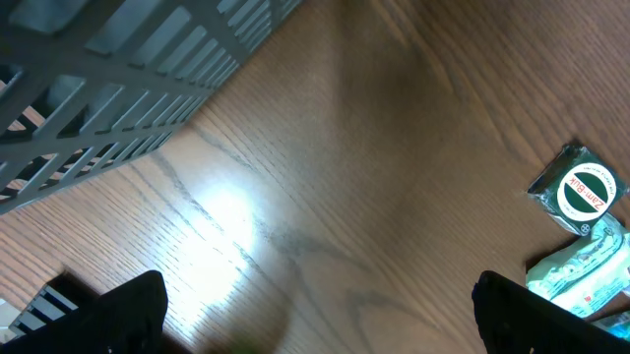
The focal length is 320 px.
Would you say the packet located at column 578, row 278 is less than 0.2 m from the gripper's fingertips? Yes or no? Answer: no
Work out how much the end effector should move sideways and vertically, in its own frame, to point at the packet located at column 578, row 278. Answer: right 0.250 m / down 0.148 m
